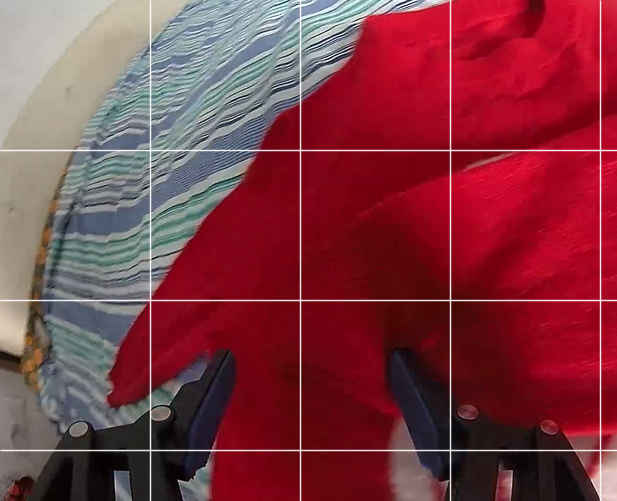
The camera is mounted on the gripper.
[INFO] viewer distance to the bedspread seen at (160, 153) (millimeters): 521
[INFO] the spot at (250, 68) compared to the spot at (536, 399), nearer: spot at (536, 399)
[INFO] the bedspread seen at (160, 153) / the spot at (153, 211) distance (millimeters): 151
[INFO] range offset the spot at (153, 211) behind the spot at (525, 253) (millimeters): 342
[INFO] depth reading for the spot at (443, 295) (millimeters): 126
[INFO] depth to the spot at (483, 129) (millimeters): 134
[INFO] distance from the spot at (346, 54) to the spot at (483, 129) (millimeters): 178
